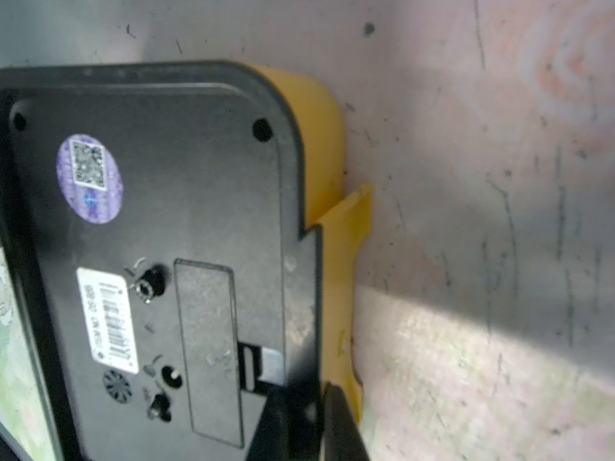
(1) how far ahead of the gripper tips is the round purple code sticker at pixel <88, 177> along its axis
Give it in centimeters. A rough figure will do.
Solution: Roughly 4 centimeters.
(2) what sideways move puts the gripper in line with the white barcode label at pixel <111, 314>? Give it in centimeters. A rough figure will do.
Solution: 6 centimeters left to line up with the white barcode label at pixel <111, 314>.
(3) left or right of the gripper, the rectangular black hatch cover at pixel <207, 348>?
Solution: Left, I think.
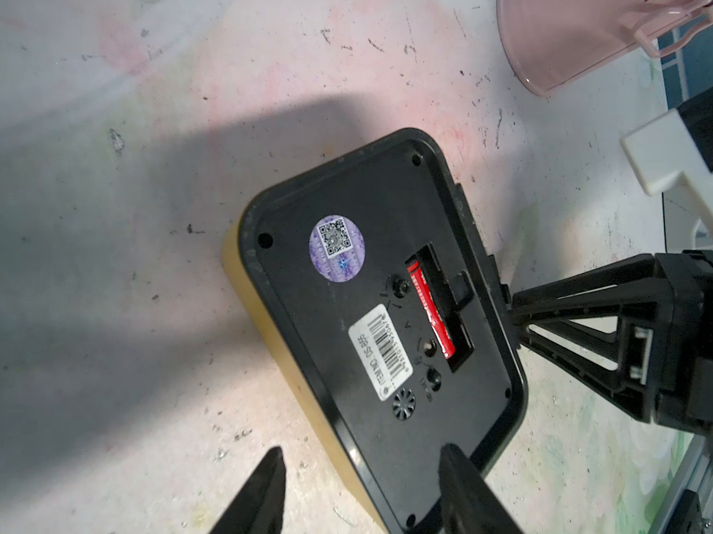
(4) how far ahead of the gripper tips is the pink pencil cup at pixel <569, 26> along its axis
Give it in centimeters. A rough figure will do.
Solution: Roughly 19 centimeters.
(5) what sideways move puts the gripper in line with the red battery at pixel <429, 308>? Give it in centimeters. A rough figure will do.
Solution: 3 centimeters right to line up with the red battery at pixel <429, 308>.
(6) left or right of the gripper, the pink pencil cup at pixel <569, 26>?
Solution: Right, I think.
